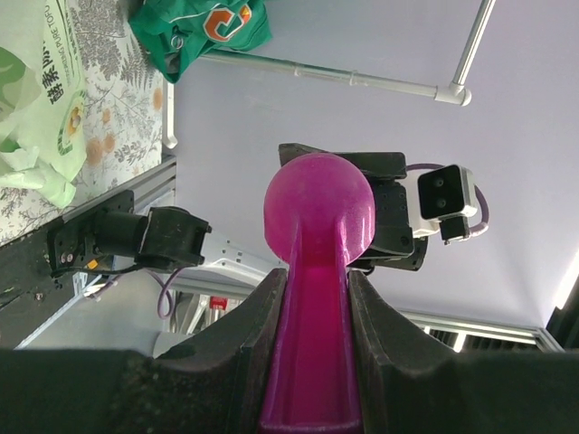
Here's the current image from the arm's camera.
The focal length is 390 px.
1. Could you tell me how far apart the surface at (400, 145) and the surface at (578, 320) really are?
[A] 55 inches [B] 216 inches [C] 87 inches [D] 137 inches
C
2. At what distance from the camera does the surface at (23, 154) appear?
[A] 4 inches [B] 8 inches
B
3. Camera-to-surface at (423, 272) range?
[A] 84 inches [B] 34 inches [C] 132 inches [D] 54 inches
B
